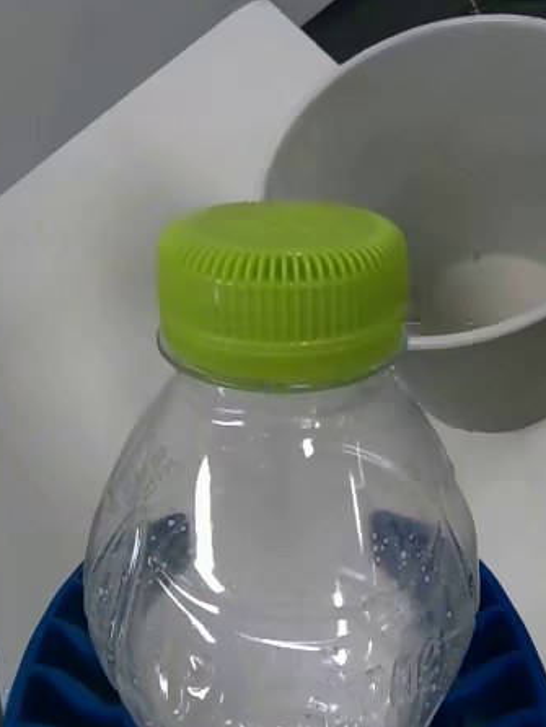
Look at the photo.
measured depth of the spot at pixel x=486, y=370 ... 32.8 cm
the spot at pixel x=483, y=67 observed depth ... 37.3 cm
the spot at pixel x=7, y=185 range from camera ... 174.5 cm
the spot at pixel x=72, y=475 range from camera ... 63.9 cm
